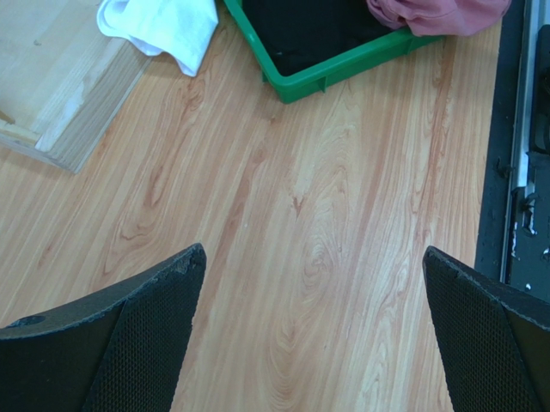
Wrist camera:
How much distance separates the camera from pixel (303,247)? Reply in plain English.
Close to 399 millimeters.
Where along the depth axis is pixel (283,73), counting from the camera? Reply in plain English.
About 421 millimeters.
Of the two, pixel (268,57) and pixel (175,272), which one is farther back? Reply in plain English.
It would be pixel (268,57).
